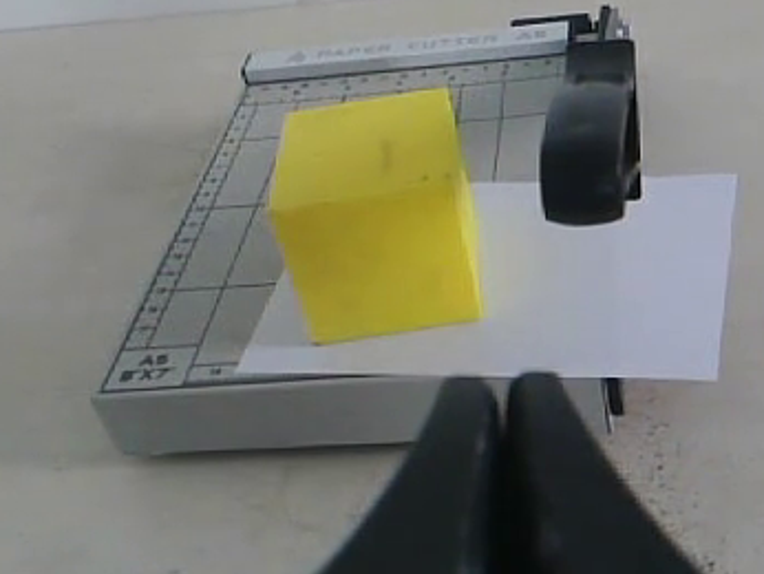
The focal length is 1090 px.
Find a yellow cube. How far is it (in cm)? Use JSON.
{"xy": [369, 190], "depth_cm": 34.6}
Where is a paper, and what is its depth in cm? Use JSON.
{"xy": [621, 296], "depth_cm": 37.5}
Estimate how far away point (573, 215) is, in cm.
22.5
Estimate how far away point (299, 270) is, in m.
0.36
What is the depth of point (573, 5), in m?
0.63
